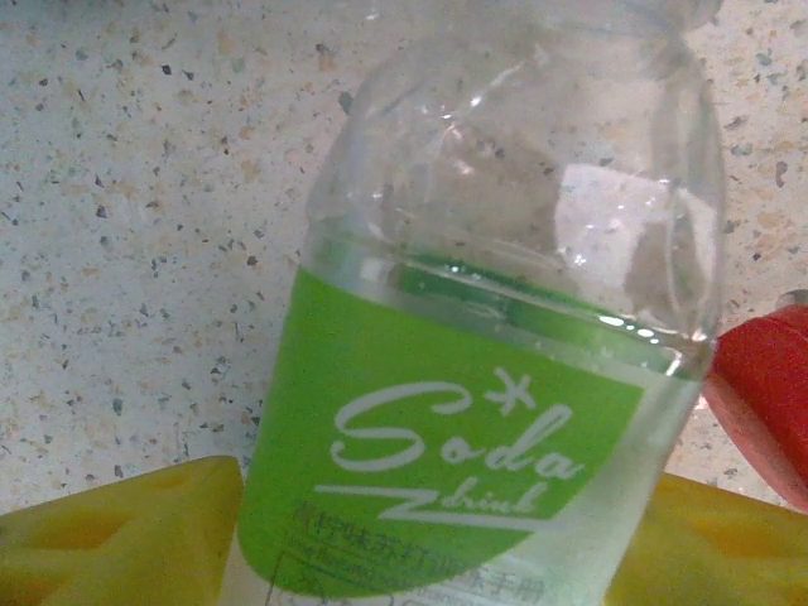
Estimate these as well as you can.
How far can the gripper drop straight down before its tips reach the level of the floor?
0.026 metres
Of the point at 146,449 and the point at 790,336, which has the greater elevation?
The point at 790,336
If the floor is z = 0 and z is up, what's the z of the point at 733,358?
0.032 metres
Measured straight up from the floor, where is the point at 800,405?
0.041 metres
